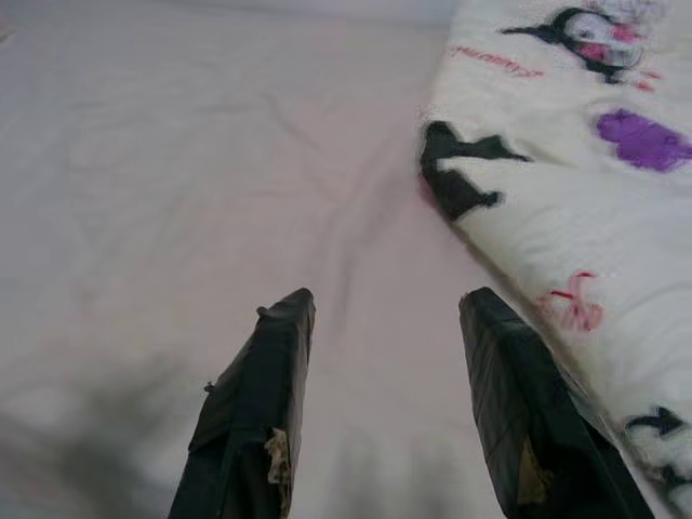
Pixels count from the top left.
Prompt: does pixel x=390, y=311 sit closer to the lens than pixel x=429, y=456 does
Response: No.

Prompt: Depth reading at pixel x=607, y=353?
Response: 30.5 cm.

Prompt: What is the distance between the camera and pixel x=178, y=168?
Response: 55.8 cm.

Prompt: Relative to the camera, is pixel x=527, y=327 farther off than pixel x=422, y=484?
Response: No.

